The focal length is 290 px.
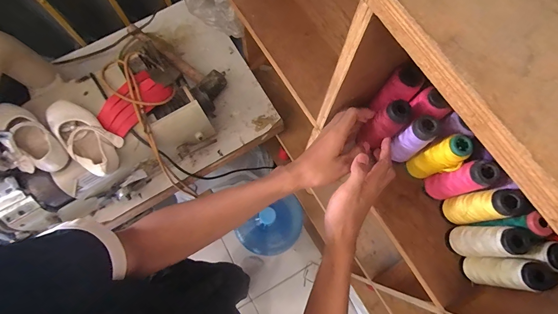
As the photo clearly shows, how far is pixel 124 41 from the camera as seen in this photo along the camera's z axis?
29.52 inches

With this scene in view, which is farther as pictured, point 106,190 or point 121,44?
point 121,44

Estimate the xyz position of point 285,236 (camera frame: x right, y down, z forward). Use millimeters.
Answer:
(25, 289, 1047)

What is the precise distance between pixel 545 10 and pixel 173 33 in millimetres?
829

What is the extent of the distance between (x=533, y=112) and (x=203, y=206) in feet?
1.121

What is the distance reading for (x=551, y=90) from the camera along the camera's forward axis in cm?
19.3

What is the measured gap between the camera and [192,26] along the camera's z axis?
2.670 feet

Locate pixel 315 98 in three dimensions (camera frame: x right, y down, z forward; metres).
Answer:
(0.064, -0.102, 0.498)

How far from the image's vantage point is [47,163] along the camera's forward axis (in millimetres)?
542

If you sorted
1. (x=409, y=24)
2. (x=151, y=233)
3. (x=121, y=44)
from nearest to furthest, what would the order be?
(x=409, y=24)
(x=151, y=233)
(x=121, y=44)

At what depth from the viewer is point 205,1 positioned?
2.046ft

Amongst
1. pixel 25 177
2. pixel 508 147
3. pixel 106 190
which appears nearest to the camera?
pixel 508 147

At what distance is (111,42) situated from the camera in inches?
30.96

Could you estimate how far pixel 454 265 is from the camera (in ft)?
1.414

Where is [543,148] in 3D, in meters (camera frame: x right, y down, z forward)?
(0.167, -0.006, 0.182)

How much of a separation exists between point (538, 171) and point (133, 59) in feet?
2.381

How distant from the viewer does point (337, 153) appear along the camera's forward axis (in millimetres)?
389

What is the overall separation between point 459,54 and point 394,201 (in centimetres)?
31.6

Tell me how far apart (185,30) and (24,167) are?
20.23 inches

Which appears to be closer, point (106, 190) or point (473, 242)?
point (473, 242)

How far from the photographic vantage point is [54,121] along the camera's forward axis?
57.3 cm

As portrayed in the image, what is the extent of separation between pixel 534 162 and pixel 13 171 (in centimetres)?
76.3

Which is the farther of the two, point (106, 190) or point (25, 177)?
point (106, 190)
